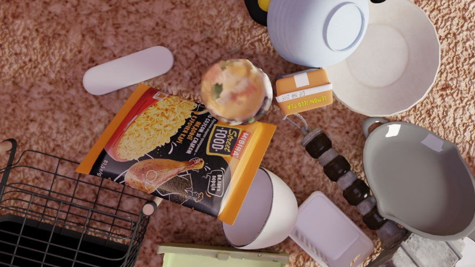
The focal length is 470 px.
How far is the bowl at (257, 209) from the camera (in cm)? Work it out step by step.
Endpoints: (279, 177), (234, 247)
Real span ≈ 12.1 cm
Span in pixels = √((279 - 234)² + (247 - 177)²) = 83 px
Distance from the camera = focal length · real span / span in pixels = 470 · 12.1 / 83 = 68.5 cm
